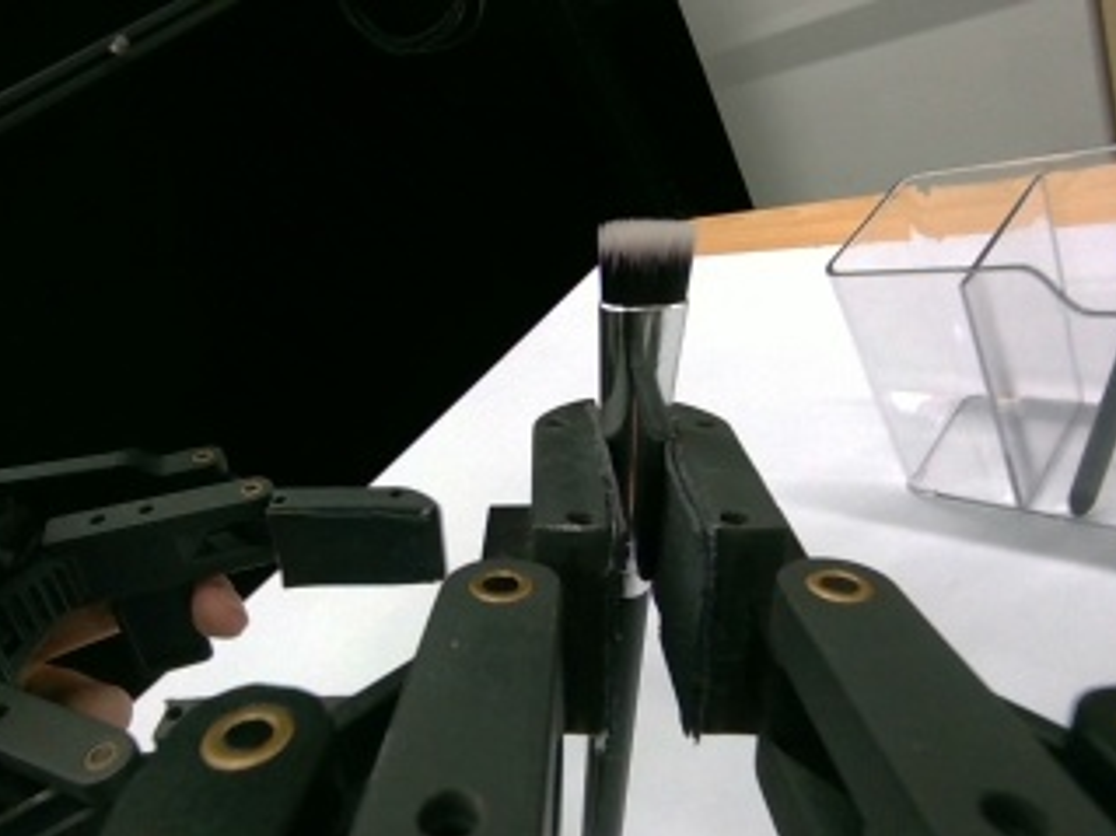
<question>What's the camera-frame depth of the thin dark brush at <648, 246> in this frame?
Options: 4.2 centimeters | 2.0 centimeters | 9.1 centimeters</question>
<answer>9.1 centimeters</answer>
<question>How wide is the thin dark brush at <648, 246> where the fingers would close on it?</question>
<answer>1.1 centimeters</answer>
